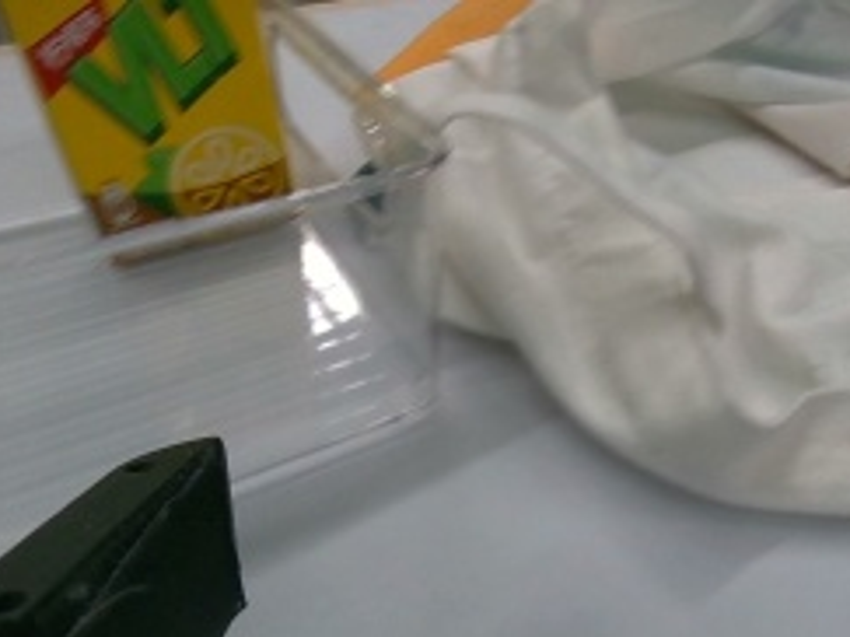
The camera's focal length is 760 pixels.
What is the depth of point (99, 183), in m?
0.229
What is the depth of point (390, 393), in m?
0.220
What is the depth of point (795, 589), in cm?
18.5
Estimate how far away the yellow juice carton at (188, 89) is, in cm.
21.4
